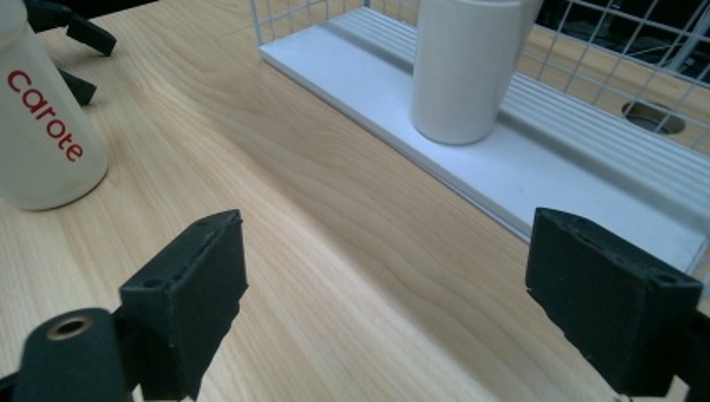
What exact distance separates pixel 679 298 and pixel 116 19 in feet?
1.93

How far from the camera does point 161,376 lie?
64 mm

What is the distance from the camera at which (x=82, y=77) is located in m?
0.37

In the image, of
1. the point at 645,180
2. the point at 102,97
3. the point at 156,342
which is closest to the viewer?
the point at 156,342

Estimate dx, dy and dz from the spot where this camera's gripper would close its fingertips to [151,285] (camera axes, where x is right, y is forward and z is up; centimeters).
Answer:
(-4.4, -5.0, -0.8)

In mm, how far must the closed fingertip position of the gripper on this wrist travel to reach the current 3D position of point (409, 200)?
153

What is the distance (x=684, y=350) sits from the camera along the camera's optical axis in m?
0.06

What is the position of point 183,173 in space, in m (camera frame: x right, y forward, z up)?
(-0.131, 0.278, 0.021)

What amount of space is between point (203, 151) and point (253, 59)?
0.15 meters

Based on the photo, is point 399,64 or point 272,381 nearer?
point 272,381

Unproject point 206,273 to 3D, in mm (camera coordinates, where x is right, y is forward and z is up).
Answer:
(-30, 73, -15)

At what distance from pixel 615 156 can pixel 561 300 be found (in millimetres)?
238

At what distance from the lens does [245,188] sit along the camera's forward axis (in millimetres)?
268

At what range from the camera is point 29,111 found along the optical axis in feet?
0.70

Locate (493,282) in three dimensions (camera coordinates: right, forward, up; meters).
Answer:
(0.084, 0.220, -0.049)

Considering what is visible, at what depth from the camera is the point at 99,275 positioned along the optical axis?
8.71 inches

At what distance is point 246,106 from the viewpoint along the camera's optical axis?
33.4cm

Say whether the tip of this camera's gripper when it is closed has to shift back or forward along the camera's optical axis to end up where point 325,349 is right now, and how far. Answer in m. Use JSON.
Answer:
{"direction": "forward", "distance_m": 0.082}

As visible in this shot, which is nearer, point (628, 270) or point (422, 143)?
point (628, 270)

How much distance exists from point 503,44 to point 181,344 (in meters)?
0.22

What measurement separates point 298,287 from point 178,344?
0.515ft

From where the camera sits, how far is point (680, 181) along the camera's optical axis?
24.9 cm

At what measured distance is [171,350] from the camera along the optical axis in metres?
0.06

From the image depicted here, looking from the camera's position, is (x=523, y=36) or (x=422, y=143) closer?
(x=523, y=36)

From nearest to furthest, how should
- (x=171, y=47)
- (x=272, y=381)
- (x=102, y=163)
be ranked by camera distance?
(x=272, y=381) < (x=102, y=163) < (x=171, y=47)

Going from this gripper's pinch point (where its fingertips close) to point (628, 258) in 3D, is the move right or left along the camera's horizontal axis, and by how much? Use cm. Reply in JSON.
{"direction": "right", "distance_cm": 4.4}

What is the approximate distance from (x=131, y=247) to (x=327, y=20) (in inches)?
12.49
